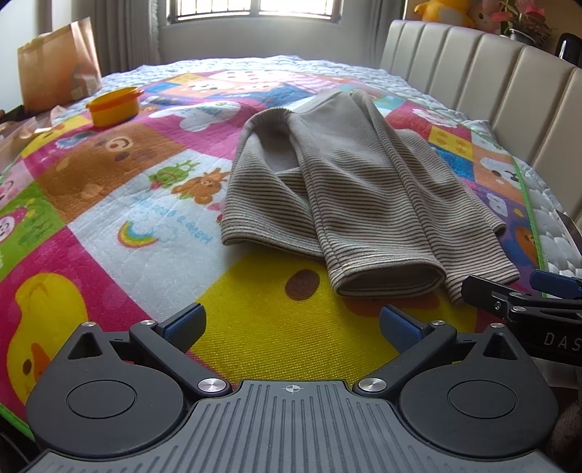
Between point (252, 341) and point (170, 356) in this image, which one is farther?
point (252, 341)

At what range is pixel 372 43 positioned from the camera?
1627mm

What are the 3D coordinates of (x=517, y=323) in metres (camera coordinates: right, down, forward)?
(0.118, 0.044, 0.101)

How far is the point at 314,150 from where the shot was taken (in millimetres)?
281

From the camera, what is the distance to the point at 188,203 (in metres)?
0.259

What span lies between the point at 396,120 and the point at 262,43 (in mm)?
1786

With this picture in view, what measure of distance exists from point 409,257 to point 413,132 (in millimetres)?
266

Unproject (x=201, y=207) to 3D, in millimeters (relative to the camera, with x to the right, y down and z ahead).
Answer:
(-89, -32, 255)

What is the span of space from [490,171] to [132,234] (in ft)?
1.833

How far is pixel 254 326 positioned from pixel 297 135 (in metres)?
0.230

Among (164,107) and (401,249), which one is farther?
(164,107)

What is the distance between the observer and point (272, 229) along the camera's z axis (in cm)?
22.1

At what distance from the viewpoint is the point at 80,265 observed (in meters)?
0.189

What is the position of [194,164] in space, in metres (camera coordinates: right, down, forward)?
(-0.124, -0.096, 0.318)

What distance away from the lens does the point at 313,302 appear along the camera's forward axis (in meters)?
0.191

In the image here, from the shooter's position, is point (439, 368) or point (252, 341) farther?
point (252, 341)

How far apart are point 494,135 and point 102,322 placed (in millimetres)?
876

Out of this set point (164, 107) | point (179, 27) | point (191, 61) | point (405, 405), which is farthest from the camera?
point (179, 27)

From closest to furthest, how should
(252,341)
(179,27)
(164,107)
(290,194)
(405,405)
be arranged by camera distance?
(405,405), (252,341), (290,194), (164,107), (179,27)

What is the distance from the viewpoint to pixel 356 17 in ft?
5.022

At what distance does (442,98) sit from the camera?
79.1cm

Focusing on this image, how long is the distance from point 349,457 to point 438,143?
1.781ft

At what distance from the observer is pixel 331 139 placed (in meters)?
0.319
